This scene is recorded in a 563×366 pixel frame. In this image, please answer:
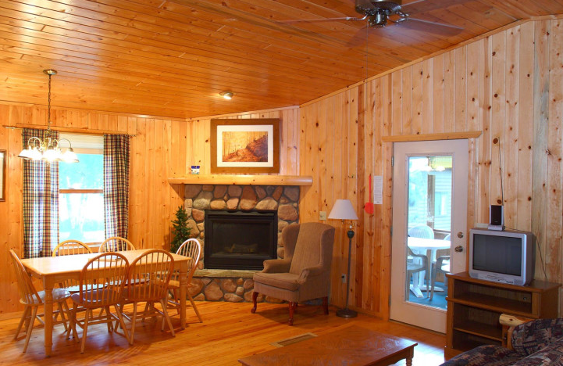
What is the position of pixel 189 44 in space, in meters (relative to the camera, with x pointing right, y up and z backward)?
(-0.76, 1.15, -3.83)

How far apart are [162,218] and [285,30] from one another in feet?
12.2

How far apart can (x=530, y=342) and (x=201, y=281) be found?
13.4 ft

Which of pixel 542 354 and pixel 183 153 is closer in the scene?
pixel 542 354

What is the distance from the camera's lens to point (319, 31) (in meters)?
3.81

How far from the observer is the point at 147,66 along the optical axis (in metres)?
4.31

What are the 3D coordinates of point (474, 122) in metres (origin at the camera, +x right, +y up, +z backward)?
(1.88, 0.59, -4.57)

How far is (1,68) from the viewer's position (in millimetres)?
4122

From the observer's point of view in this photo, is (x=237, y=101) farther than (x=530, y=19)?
Yes

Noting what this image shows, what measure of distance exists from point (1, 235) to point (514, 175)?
546 cm

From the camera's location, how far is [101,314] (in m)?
5.08

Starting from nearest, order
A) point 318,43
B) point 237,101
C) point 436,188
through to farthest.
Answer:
point 318,43 → point 436,188 → point 237,101

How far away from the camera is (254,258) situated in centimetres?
646

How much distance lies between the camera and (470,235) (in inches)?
162

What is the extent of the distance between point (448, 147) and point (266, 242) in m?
2.82

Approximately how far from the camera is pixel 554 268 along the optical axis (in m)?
4.02

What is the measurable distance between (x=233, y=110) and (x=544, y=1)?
3.88m

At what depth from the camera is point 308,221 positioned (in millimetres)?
6199

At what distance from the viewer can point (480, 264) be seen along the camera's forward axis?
13.2ft

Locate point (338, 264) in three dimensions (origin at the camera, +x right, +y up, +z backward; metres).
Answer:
(0.72, -1.03, -5.87)

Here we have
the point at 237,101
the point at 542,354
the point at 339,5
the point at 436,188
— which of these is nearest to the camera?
the point at 542,354

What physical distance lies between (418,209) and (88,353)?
356 cm
